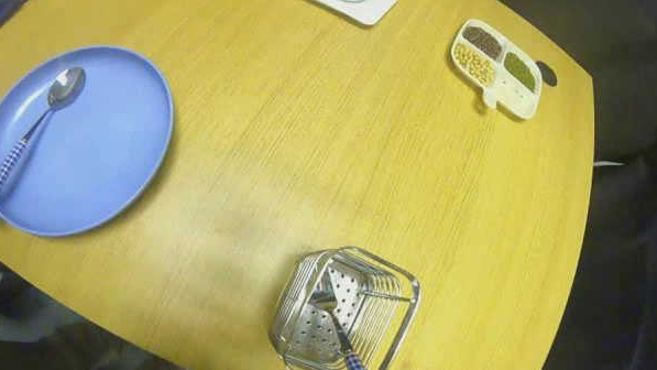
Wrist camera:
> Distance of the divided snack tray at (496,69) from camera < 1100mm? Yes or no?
yes
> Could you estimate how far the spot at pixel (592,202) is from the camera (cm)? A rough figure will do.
62cm
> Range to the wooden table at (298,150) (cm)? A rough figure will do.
35cm
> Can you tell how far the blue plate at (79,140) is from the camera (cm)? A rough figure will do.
29cm
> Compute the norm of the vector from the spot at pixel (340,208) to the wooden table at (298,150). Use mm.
78mm
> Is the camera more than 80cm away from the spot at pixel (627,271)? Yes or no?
no
